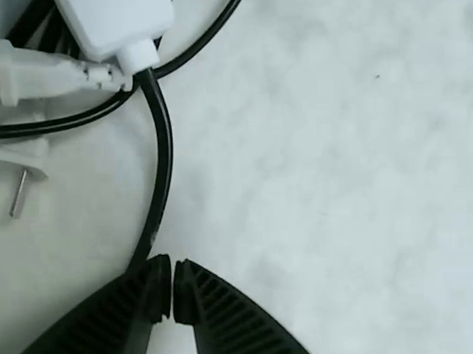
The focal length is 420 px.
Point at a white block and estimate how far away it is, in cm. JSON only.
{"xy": [116, 21], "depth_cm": 11.4}
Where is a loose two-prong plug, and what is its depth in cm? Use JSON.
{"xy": [6, 155], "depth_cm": 13.4}
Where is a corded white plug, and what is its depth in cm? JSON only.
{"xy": [23, 71], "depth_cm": 11.7}
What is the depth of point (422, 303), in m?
0.137
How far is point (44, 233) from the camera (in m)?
0.138
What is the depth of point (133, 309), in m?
0.106
